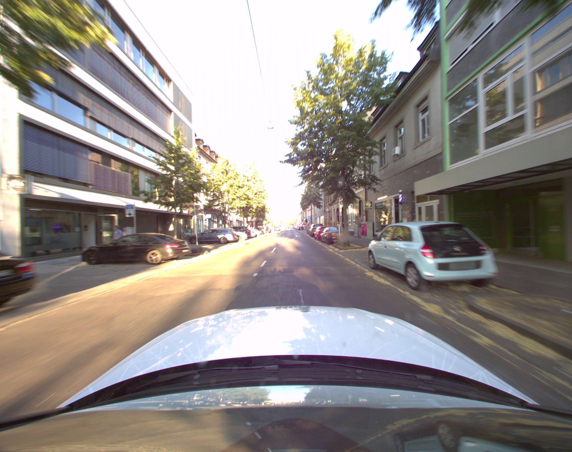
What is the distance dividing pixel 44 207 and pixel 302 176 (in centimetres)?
1338

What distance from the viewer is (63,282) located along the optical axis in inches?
266

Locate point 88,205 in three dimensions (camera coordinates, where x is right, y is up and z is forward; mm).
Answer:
(-12578, 1168, 13372)

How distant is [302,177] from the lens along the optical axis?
42.1 feet

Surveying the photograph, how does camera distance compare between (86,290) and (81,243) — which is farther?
(81,243)

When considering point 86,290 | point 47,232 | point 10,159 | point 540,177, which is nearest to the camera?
point 86,290

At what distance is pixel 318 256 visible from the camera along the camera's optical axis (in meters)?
10.8

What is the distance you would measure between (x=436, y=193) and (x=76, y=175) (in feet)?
61.9

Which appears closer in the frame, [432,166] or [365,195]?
[432,166]

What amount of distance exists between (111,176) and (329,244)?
649 inches

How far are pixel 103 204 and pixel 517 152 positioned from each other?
1960 centimetres

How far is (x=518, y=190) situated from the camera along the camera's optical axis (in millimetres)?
9193

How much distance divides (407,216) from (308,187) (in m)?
26.6

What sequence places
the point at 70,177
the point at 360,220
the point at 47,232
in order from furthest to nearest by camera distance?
the point at 360,220
the point at 47,232
the point at 70,177

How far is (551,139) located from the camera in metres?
4.49

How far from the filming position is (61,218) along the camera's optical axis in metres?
35.1

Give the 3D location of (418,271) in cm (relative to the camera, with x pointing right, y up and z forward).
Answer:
(281, -101, 470)

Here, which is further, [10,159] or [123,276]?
[10,159]

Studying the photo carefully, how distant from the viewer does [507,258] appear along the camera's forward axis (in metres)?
7.37

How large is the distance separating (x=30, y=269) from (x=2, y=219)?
7.98 m

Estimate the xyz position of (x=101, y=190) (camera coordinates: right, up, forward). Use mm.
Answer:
(-12239, 2169, 13887)

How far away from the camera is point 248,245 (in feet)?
60.4

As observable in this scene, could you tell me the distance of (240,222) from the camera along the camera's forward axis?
167 ft
